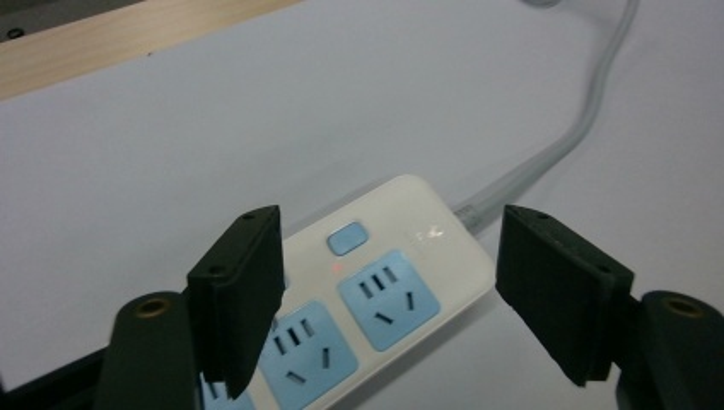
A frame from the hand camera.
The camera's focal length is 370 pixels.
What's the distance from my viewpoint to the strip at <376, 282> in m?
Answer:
0.163 m
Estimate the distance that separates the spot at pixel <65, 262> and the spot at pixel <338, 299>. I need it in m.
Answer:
0.153 m
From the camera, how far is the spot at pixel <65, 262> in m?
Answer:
0.196 m
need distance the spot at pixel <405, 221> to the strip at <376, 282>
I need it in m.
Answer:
0.033 m
